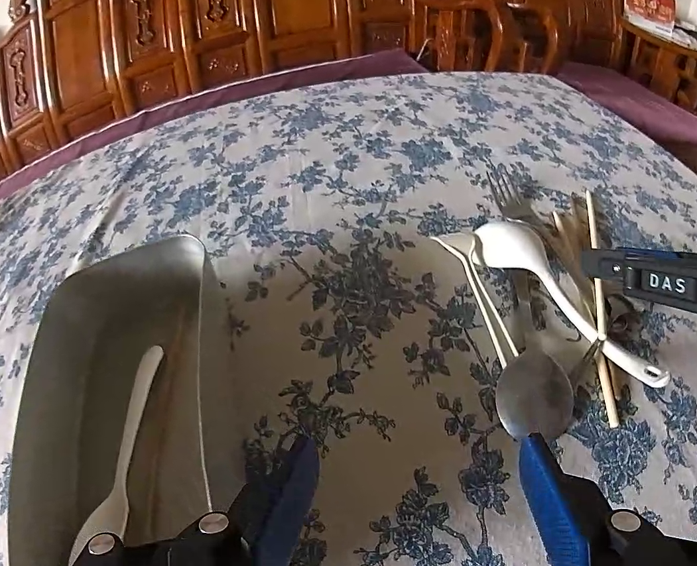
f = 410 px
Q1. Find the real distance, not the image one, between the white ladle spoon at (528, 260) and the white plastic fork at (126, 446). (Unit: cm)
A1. 26.5 centimeters

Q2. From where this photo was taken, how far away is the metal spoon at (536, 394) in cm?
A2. 19.1 centimeters

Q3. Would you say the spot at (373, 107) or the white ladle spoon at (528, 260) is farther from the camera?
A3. the spot at (373, 107)

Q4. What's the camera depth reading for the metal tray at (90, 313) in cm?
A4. 24.7 centimeters

